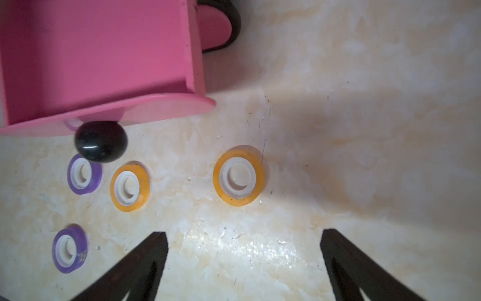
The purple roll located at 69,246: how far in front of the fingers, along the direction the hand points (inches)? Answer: 3.7 inches along the approach axis.
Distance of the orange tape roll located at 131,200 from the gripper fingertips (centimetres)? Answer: approx 18.7 centimetres
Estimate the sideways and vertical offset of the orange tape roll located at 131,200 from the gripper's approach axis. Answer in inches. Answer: It's 5.7 inches left and 2.5 inches down.
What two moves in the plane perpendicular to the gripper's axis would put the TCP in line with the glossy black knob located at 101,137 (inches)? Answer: Move 4.0 inches left and 1.6 inches up.
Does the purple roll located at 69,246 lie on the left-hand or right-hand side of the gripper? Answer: Confirmed: left.
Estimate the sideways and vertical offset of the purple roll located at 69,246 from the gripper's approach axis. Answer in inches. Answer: Move 9.9 inches left and 5.5 inches down.
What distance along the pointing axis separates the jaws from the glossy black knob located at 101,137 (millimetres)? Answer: That'd be 47 millimetres.
